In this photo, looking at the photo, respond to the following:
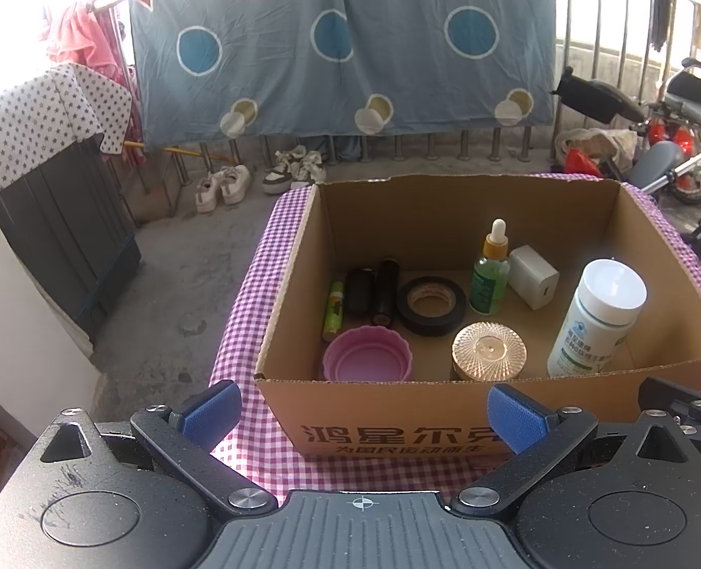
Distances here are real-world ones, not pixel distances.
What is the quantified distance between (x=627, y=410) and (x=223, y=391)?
0.241 metres

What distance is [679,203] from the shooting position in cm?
119.7

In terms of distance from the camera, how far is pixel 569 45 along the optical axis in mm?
1161

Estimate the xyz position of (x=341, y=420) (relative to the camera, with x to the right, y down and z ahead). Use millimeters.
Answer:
(-6, 82, 227)

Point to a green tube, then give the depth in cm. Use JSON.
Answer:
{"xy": [333, 311], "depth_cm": 37.1}

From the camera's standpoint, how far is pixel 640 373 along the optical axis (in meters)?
0.171

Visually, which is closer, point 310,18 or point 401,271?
point 401,271

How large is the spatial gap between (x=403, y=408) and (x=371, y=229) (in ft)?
0.677

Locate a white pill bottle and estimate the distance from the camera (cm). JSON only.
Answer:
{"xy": [597, 316], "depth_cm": 22.6}

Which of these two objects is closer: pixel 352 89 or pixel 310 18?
pixel 310 18

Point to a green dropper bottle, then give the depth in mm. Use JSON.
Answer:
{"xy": [491, 274], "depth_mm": 325}

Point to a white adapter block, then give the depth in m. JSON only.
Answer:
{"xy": [533, 277], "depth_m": 0.333}

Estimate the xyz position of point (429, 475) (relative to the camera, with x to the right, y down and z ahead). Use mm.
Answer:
(55, 135, 251)

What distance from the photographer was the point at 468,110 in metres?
1.378

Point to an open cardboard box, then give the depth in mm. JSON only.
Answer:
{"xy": [389, 419], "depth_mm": 223}

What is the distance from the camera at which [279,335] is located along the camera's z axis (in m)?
0.247

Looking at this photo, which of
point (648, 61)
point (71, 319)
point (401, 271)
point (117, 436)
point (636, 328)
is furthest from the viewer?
point (648, 61)

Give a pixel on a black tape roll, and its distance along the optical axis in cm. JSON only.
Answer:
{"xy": [432, 306], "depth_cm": 36.9}

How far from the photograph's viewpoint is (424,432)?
233 millimetres

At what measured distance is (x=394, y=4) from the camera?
1123 millimetres

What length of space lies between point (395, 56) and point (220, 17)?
0.672 metres

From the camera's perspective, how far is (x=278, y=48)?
4.081 feet

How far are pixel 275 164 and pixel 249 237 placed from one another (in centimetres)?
44.5
